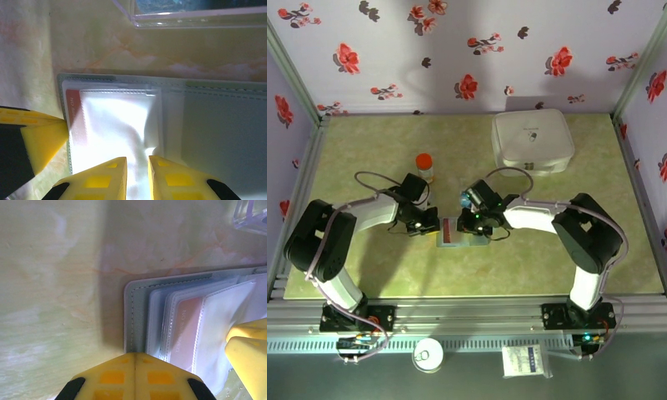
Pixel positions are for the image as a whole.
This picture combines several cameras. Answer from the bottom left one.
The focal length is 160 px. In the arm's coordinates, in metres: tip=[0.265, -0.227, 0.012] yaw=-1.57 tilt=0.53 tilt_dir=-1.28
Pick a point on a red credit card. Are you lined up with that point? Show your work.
Red credit card: pixel (188, 330)
Where the gripper would land: (135, 351)
Offset right in the image ~ 0.031 m
Offset up in the image ~ 0.010 m
Image right, in the arm's axes = (cos(yaw), sin(yaw)) = (cos(-1.57), sin(-1.57)) = (0.001, -1.000)
Image up, in the arm's axes = (-sin(yaw), cos(yaw)) = (1.000, 0.001)
Move = offset right * image right + offset up * image up = 0.031 * (0.001, -1.000) + 0.010 * (1.000, 0.001) = (0.010, -0.031) m
Target = tip + move = (0.265, -0.227) + (0.010, -0.031) = (0.275, -0.258) m
Distance to move = sqrt(0.010**2 + (-0.031)**2) = 0.033 m
Lined up (within 0.02 m)? 0.033 >= 0.02, so no
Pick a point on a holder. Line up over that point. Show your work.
Holder: pixel (251, 217)
Where the gripper would land: (135, 351)
Offset right in the image ~ 0.082 m
Offset up in the image ~ 0.074 m
Image right, in the arm's axes = (cos(yaw), sin(yaw)) = (cos(-1.57), sin(-1.57)) = (0.001, -1.000)
Image up, in the arm's axes = (-sin(yaw), cos(yaw)) = (1.000, 0.001)
Move = offset right * image right + offset up * image up = 0.082 * (0.001, -1.000) + 0.074 * (1.000, 0.001) = (0.074, -0.082) m
Target = tip + move = (0.265, -0.227) + (0.074, -0.082) = (0.339, -0.309) m
Distance to move = sqrt(0.074**2 + (-0.082)**2) = 0.110 m
Lined up to begin with (within 0.02 m)? 0.110 >= 0.02, so no
